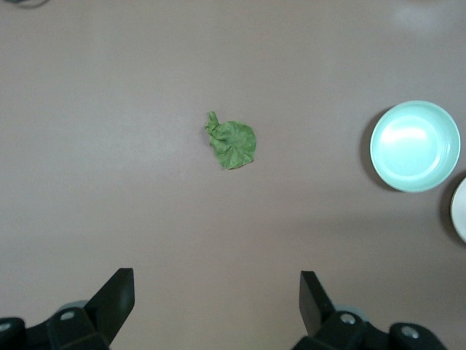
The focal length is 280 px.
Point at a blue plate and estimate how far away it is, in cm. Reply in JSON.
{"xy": [415, 141], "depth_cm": 63.9}
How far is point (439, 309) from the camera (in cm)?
67.1
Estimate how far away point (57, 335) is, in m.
0.094
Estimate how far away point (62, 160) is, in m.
0.666
